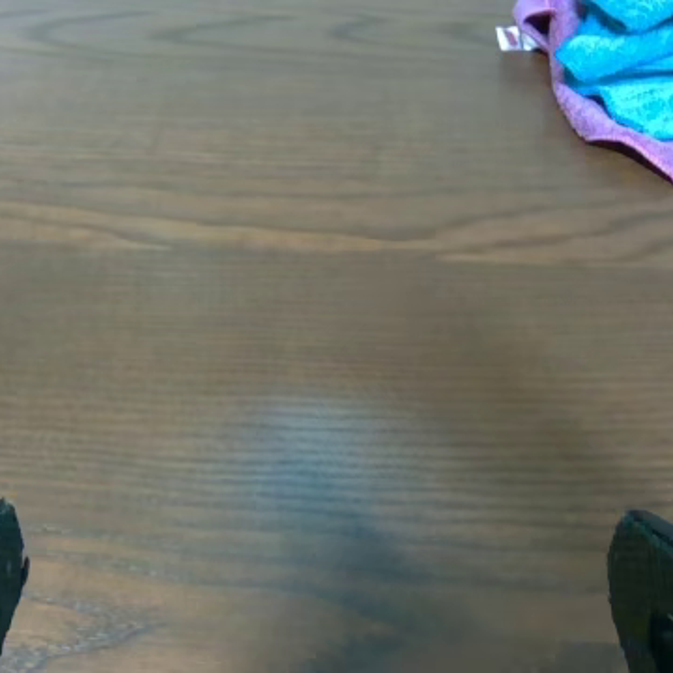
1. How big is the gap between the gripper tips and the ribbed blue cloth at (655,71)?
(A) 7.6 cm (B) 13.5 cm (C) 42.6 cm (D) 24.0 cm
(C) 42.6 cm
